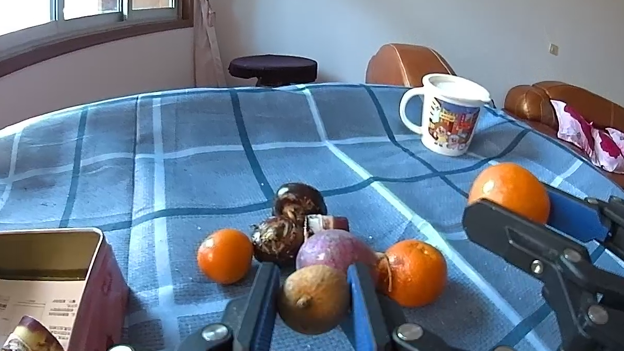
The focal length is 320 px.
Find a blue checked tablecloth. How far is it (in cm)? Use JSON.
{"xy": [198, 159], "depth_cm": 32.8}
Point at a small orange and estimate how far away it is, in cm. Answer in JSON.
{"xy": [225, 262], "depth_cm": 18.9}
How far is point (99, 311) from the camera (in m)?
0.132
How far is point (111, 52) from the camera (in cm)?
124.3
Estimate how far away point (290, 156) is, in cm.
36.3
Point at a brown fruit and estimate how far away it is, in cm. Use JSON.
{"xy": [313, 300], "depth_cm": 10.2}
